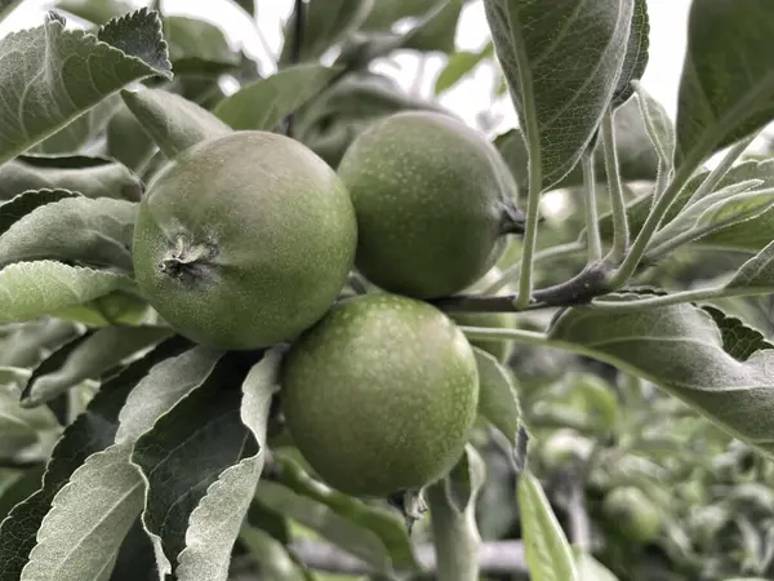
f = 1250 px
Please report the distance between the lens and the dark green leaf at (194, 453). 26.0 centimeters
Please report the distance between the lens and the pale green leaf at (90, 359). 28.0 centimeters
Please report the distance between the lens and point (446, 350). 26.3 centimeters
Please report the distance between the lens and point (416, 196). 27.6 centimeters
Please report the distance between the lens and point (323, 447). 25.8 centimeters
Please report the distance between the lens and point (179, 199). 24.6 centimeters
